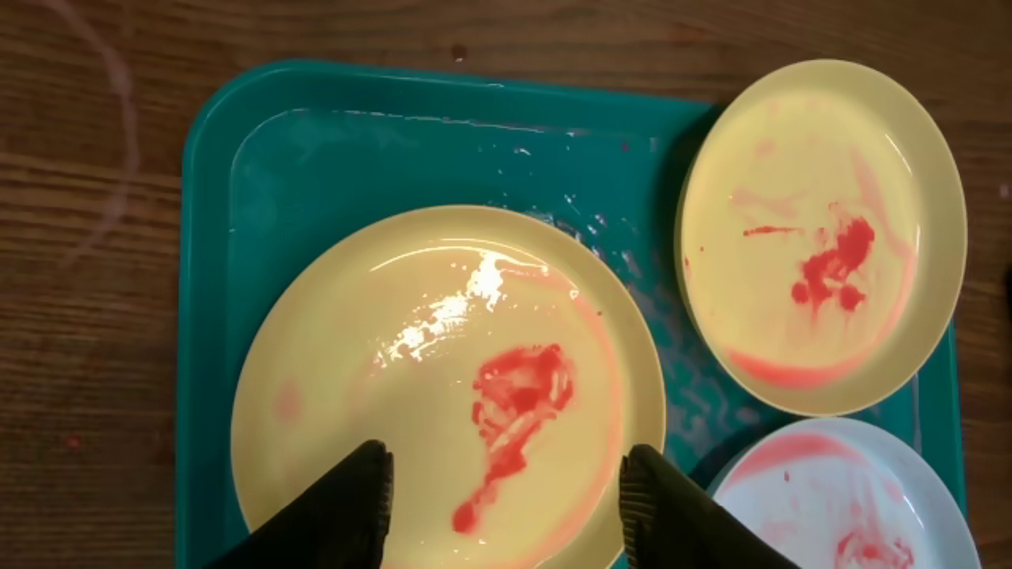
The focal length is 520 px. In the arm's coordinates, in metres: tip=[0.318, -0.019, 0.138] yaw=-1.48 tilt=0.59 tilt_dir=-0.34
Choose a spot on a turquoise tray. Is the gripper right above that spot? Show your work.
Turquoise tray: pixel (332, 144)
Where the gripper would land: (419, 384)
Offset right in the picture ≈ -0.041 m
Offset up in the picture ≈ 0.106 m
Picture right, in the arm's axes = (cos(yaw), sin(yaw)) = (cos(-1.48), sin(-1.48)) = (0.091, -0.996)
Picture up, in the arm's axes = (-sin(yaw), cos(yaw)) = (0.996, 0.091)
Move = offset right * picture right + offset up * picture up = -0.041 * (0.091, -0.996) + 0.106 * (0.996, 0.091) = (0.102, 0.050) m
New position = tip + move = (0.318, -0.019) + (0.102, 0.050) = (0.420, 0.031) m
Length of the move = sqrt(0.102^2 + 0.050^2) = 0.114 m
Lined up (within 0.02 m)? 0.114 >= 0.02, so no
